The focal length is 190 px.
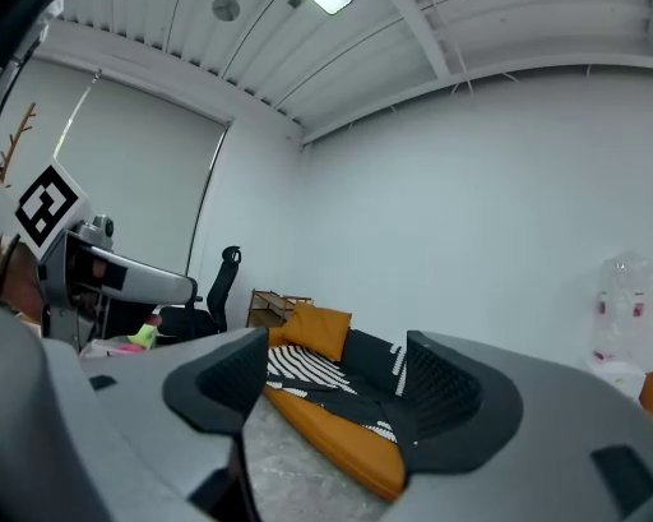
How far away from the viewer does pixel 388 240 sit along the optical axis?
4.553 feet

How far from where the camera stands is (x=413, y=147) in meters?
1.278

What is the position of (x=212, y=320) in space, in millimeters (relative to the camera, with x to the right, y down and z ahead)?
(-947, 510, 1474)

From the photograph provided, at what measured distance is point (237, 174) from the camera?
1.823 m

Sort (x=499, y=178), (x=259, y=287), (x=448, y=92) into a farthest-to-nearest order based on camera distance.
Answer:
1. (x=259, y=287)
2. (x=448, y=92)
3. (x=499, y=178)

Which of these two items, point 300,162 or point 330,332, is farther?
point 300,162

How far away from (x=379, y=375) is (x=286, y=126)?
276.1 centimetres

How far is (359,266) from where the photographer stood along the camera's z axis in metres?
1.548

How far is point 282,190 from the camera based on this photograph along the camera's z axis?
2186 millimetres

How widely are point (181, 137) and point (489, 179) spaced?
8.658ft

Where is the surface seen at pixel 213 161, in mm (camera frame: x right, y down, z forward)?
(-1208, -1021, 1727)

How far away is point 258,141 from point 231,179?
0.568 meters

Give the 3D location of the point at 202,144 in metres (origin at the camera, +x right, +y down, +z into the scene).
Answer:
(-1.318, -1.173, 1.616)

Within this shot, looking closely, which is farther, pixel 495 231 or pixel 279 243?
pixel 279 243

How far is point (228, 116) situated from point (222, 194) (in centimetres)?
87.8

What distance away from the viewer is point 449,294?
103.5 cm

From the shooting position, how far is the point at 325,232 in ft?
6.135

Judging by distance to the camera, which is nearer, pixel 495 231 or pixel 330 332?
pixel 495 231

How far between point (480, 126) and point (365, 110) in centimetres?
104.4

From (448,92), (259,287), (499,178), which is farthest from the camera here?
(259,287)

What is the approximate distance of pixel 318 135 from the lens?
2016 millimetres

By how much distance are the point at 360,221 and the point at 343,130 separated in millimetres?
1184

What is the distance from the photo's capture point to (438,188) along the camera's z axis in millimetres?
1131
